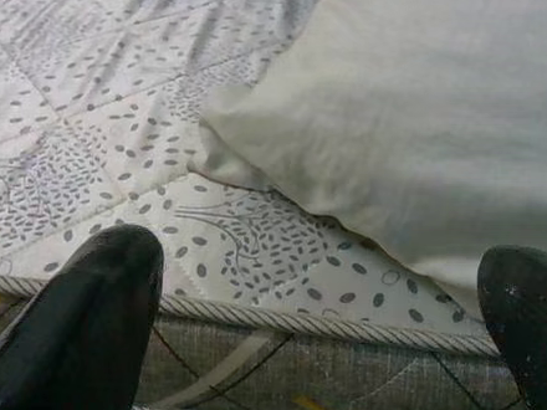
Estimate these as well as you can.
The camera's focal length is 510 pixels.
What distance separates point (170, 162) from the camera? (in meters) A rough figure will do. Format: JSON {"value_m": 0.35}
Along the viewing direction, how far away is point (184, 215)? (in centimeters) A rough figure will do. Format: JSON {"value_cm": 31}
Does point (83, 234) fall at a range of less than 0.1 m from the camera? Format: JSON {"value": false}
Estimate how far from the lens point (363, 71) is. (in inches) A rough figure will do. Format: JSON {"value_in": 9}
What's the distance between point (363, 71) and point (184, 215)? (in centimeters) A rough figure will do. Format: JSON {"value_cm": 14}
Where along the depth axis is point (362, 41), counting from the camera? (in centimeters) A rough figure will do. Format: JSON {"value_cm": 25}
